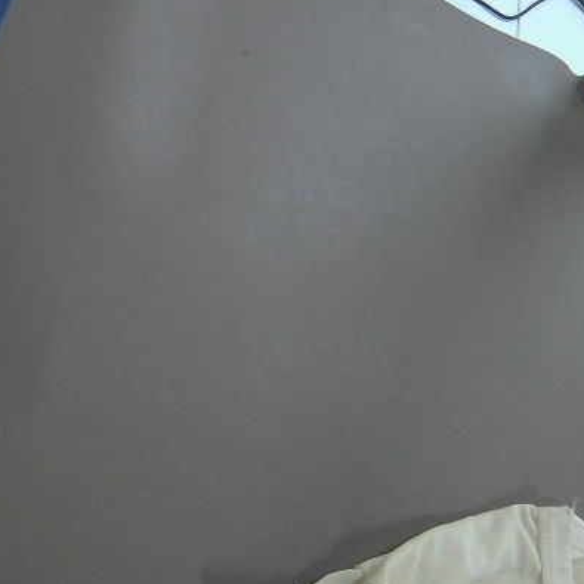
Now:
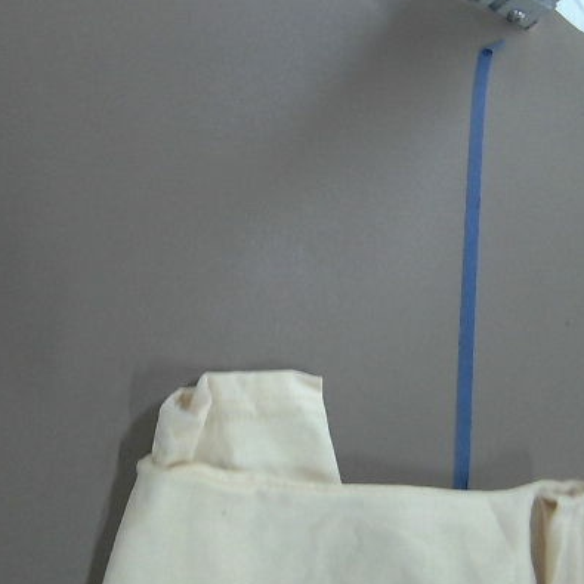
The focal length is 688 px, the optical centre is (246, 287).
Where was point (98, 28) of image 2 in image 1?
[327, 144]
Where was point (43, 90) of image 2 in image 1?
[290, 196]
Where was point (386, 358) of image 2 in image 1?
[560, 435]
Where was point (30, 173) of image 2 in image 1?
[284, 265]
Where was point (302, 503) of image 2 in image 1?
[507, 562]
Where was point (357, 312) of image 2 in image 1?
[535, 393]
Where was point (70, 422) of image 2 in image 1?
[324, 480]
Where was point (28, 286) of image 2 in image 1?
[288, 361]
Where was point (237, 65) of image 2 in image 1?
[430, 175]
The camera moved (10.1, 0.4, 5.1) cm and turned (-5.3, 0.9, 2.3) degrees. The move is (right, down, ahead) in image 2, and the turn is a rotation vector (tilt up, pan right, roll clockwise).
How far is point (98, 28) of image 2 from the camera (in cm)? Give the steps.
Same point in image 1: (327, 144)
Lens distortion: small
With the camera's turn undone = (327, 144) rotated by (5.3, -0.9, -2.3) degrees = (311, 73)
Parallax in x = 311 - 98 = 213 px
Pixels from centre = 311 - 246 = 65 px
Depth = (focal length * move right - pixels from centre * move ahead) / parallax = (688 * 10.1 - 65 * 5.1) / 213 = (6948.8 - 331.5) / 213 = 6617.3 / 213 = 31.1 cm
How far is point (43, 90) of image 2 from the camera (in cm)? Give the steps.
Same point in image 1: (290, 196)
Lens distortion: small
With the camera's turn undone = (290, 196) rotated by (5.3, -0.9, -2.3) degrees = (275, 129)
Parallax in x = 275 - 43 = 232 px
Pixels from centre = 275 - 246 = 29 px
Depth = (focal length * move right - pixels from centre * move ahead) / parallax = (688 * 10.1 - 29 * 5.1) / 232 = (6948.8 - 147.9) / 232 = 6800.9 / 232 = 29.3 cm
